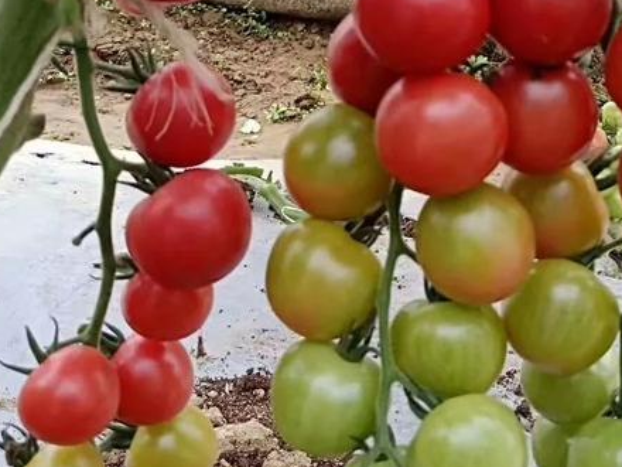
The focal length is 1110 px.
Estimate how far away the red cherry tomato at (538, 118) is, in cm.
38.8
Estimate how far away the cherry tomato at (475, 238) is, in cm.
38.2
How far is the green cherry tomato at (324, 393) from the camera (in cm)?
41.2
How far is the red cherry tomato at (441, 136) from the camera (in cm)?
36.3
